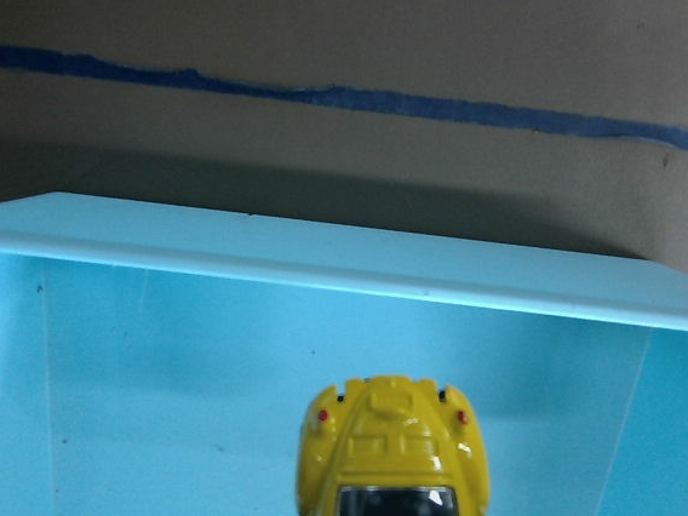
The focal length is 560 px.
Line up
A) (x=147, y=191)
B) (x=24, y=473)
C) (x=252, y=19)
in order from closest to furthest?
(x=252, y=19) → (x=147, y=191) → (x=24, y=473)

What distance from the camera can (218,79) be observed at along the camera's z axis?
250 mm

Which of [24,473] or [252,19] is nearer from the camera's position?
[252,19]

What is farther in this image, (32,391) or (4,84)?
(32,391)

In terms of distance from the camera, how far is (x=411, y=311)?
0.280 m

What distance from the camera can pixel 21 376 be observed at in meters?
0.270

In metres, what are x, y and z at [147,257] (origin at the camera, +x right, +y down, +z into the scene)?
(-0.058, 0.000, 0.165)

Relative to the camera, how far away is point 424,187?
26.2 cm

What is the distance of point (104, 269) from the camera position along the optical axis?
27.5 cm

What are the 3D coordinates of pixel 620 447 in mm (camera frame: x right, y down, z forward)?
(146, 100, 299)

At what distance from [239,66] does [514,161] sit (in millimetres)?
133

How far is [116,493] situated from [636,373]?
28.6cm

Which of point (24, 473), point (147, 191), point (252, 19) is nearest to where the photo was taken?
point (252, 19)

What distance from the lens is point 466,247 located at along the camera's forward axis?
0.245 m

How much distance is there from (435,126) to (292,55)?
0.072 m

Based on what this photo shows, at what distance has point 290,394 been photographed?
0.962 ft

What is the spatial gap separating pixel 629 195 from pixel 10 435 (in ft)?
1.034

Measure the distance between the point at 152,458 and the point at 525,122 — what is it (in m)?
0.258

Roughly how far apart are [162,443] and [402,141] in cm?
20.3

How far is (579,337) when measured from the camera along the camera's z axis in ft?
0.929

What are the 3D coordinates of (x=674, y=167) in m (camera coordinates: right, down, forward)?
(0.153, -0.042, 0.261)

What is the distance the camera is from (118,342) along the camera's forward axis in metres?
0.286

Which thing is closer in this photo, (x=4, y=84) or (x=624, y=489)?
(x=4, y=84)
